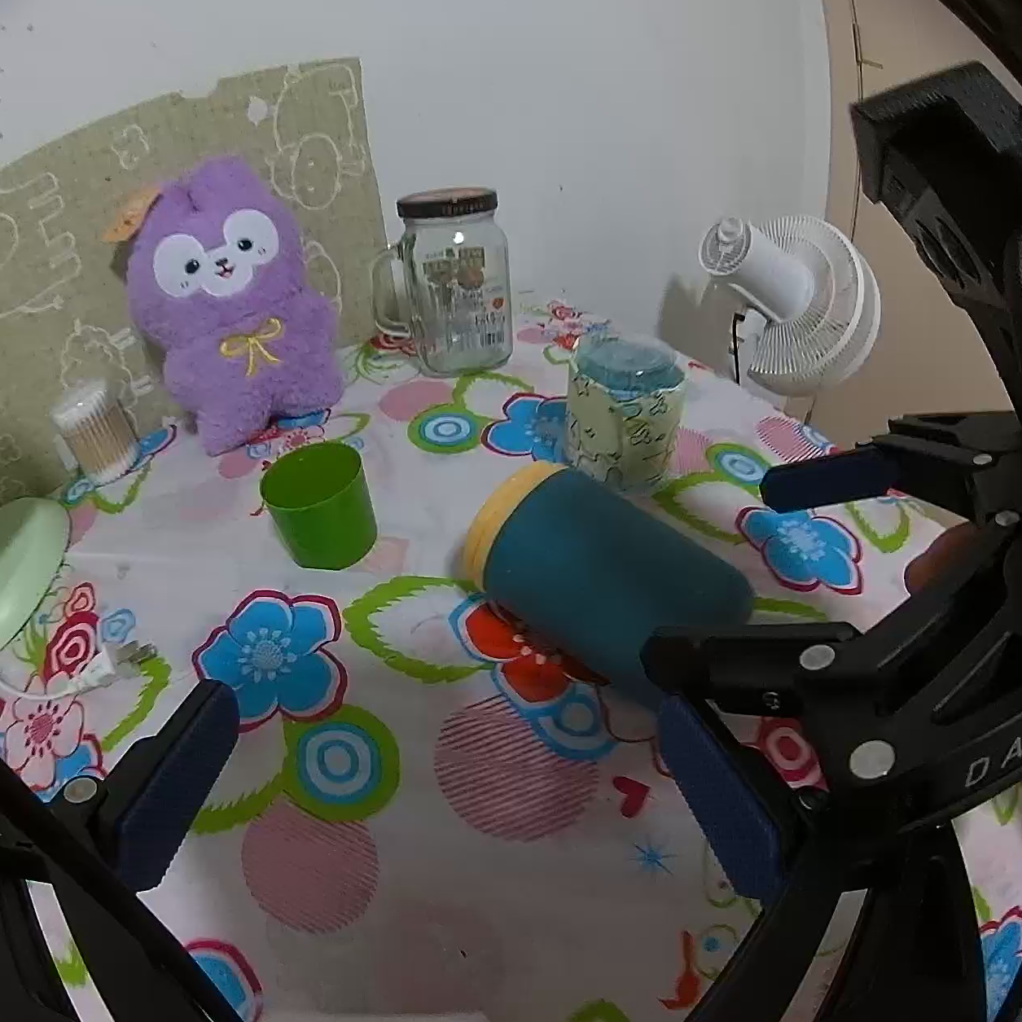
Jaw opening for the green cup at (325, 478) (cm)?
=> Just about 4.8 cm.
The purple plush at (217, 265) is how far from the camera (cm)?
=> I'd estimate 27.8 cm.
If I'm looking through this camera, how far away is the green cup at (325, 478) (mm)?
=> Approximately 259 mm.
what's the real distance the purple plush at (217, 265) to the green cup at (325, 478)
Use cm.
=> About 18.1 cm apart.
